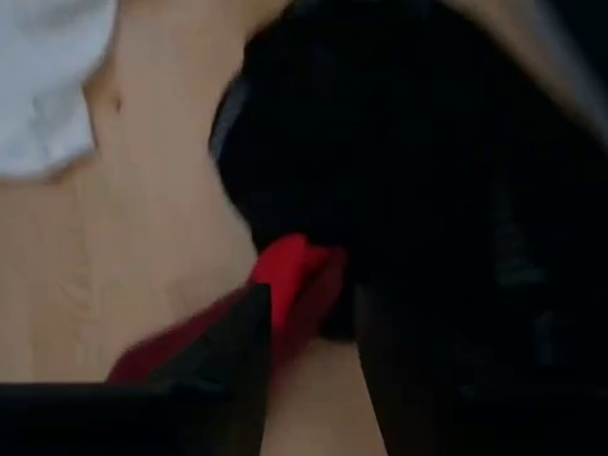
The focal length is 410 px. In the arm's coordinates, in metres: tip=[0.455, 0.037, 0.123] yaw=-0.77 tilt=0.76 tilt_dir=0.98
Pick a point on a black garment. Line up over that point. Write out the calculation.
Black garment: at (424, 165)
Where the gripper would land: (330, 348)
Offset right in the image ≈ 0.060 m
Offset up in the image ≈ 0.098 m
Image right, in the arm's axes = (cos(yaw), sin(yaw)) = (cos(-0.77), sin(-0.77)) = (0.718, -0.696)
Image up, in the arm's axes = (-sin(yaw), cos(yaw)) = (0.696, 0.718)
Move = offset right * image right + offset up * image up = 0.060 * (0.718, -0.696) + 0.098 * (0.696, 0.718) = (0.111, 0.029) m
Goal = tip + move = (0.455, 0.037) + (0.111, 0.029) = (0.566, 0.066) m
Length of the move = sqrt(0.111^2 + 0.029^2) = 0.115 m
Lined up to begin with (within 0.02 m)? 0.115 >= 0.02, so no
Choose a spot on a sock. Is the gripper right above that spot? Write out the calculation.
Sock: at (290, 274)
Where the gripper would land: (330, 348)
Offset right in the image ≈ -0.014 m
Offset up in the image ≈ 0.029 m
Image right, in the arm's axes = (cos(yaw), sin(yaw)) = (cos(-0.77), sin(-0.77)) = (0.718, -0.696)
Image up, in the arm's axes = (-sin(yaw), cos(yaw)) = (0.696, 0.718)
Move = offset right * image right + offset up * image up = -0.014 * (0.718, -0.696) + 0.029 * (0.696, 0.718) = (0.010, 0.031) m
Goal = tip + move = (0.455, 0.037) + (0.010, 0.031) = (0.465, 0.068) m
Length of the move = sqrt(0.010^2 + 0.031^2) = 0.033 m
Lined up (within 0.02 m)? 0.033 >= 0.02, so no
